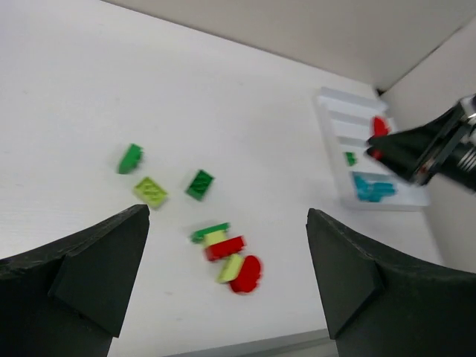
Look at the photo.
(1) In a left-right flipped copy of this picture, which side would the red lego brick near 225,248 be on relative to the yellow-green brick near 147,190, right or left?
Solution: Left
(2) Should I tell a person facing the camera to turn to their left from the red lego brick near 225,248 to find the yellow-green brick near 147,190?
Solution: No
